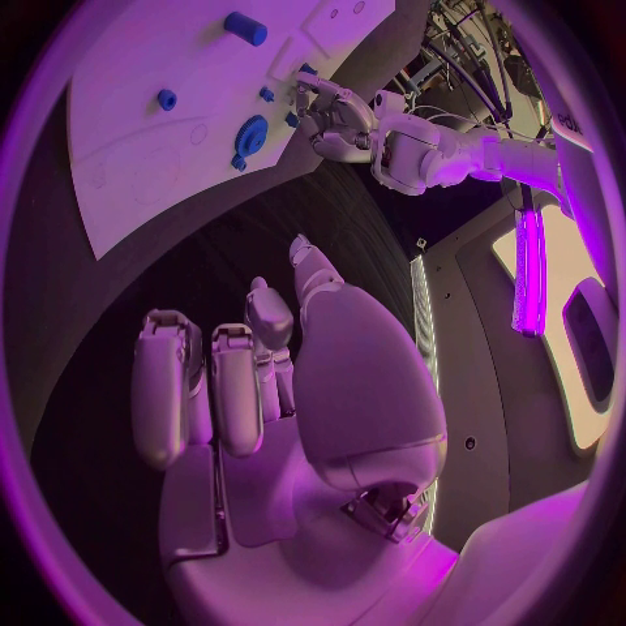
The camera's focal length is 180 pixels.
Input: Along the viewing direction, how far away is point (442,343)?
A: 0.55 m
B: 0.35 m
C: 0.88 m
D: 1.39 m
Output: D: 1.39 m
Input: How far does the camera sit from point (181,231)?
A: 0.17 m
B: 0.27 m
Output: B: 0.27 m
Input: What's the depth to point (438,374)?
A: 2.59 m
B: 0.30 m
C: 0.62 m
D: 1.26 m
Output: D: 1.26 m
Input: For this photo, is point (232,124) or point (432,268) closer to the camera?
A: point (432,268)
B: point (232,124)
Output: B: point (232,124)
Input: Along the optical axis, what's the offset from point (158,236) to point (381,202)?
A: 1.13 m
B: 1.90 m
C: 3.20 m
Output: B: 1.90 m
